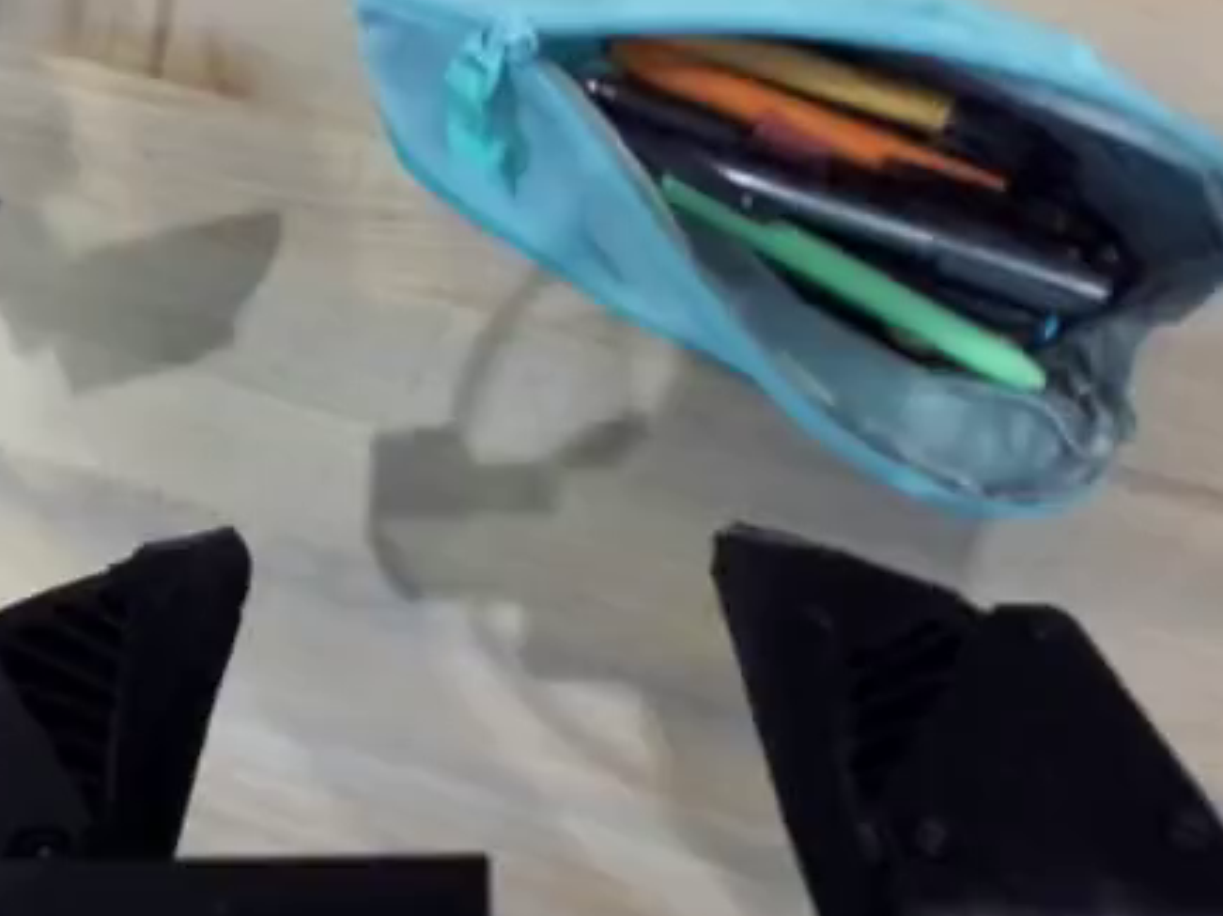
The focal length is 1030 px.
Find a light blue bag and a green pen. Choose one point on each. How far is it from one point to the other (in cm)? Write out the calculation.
Light blue bag: pixel (505, 142), depth ≈ 25.6 cm
Green pen: pixel (801, 252), depth ≈ 26.8 cm
Gap across the image ≈ 8.1 cm
Depth gap = 26.8 - 25.6 = 1.2 cm
Total distance = √(gap across the image² + depth gap²) = √(8.1² + 1.2²) = 8.2 cm
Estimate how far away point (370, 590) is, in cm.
35.9
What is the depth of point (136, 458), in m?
0.366
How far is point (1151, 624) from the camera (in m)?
0.316
